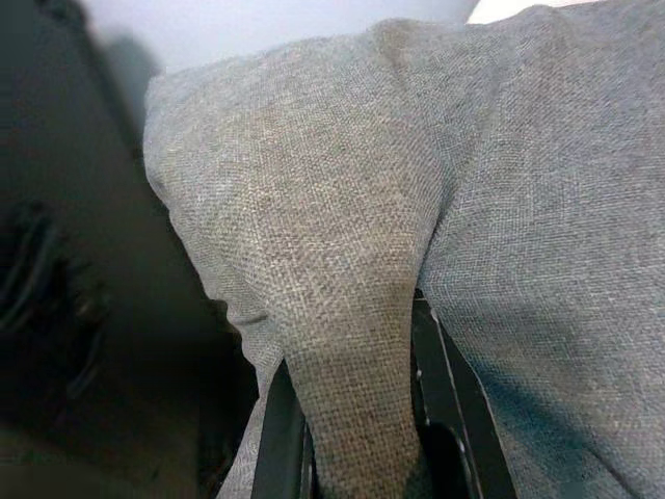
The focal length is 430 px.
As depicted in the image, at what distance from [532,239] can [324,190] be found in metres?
0.049

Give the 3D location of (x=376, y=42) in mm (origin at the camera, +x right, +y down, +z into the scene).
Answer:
(12, -61, 125)

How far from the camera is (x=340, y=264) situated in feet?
0.223

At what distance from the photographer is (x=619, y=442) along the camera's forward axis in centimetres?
7.8

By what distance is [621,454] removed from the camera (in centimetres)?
7.9

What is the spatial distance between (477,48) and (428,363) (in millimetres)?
98

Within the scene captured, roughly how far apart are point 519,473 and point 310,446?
53 millimetres

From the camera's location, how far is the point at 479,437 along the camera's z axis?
6.2 centimetres

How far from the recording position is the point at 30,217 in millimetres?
237

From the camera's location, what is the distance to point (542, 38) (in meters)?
0.122

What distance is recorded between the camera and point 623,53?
0.119 metres

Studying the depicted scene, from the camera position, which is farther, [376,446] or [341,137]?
[341,137]

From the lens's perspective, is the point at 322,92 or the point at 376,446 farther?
the point at 322,92

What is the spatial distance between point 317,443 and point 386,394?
0.013 m

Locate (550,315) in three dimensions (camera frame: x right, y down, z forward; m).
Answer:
(0.044, 0.014, 0.086)

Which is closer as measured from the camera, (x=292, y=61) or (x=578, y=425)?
(x=578, y=425)

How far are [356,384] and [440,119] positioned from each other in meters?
0.074

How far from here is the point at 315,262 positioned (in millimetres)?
69

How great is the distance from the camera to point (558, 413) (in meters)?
0.085

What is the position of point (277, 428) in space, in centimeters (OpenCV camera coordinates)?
(-0.9, 2.7, 6.4)

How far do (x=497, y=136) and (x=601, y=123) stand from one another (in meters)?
0.025
